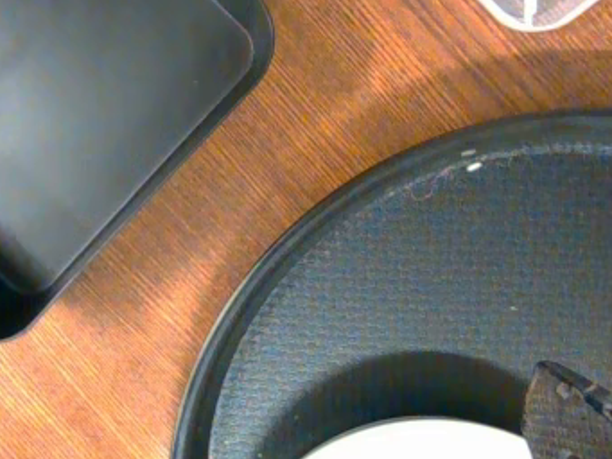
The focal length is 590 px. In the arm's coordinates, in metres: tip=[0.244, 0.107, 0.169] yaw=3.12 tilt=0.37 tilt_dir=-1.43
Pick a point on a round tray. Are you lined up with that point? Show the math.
Round tray: pixel (582, 241)
Spot straight below the gripper: (271, 230)
Offset right in the picture ≈ 0.142 m
Offset up in the picture ≈ -0.002 m
Picture right, in the arm's axes = (cos(yaw), sin(yaw)) = (cos(3.12), sin(3.12)) = (-1.000, 0.022)
Picture up, in the arm's axes = (-sin(yaw), cos(yaw)) = (-0.022, -1.000)
Move = offset right × picture right + offset up × picture up = 0.142 × (-1.000, 0.022) + (-0.002) × (-0.022, -1.000) = (-0.142, 0.005) m
Target = tip + move = (0.244, 0.107) + (-0.142, 0.005) = (0.102, 0.112) m
Length of the move = √((-0.142)² + 0.005²) = 0.142 m
Lined up (within 0.02 m)? 0.142 ≥ 0.02, so no
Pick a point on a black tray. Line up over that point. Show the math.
Black tray: pixel (0, 20)
Spot straight below the gripper: (271, 230)
Offset right in the picture ≈ -0.126 m
Offset up in the picture ≈ 0.097 m
Picture right, in the arm's axes = (cos(yaw), sin(yaw)) = (cos(3.12), sin(3.12)) = (-1.000, 0.022)
Picture up, in the arm's axes = (-sin(yaw), cos(yaw)) = (-0.022, -1.000)
Move = offset right × picture right + offset up × picture up = -0.126 × (-1.000, 0.022) + 0.097 × (-0.022, -1.000) = (0.124, -0.100) m
Target = tip + move = (0.244, 0.107) + (0.124, -0.100) = (0.368, 0.007) m
Length of the move = √(0.124² + (-0.100)²) = 0.159 m
Lined up already (within 0.02 m)? 0.159 ≥ 0.02, so no
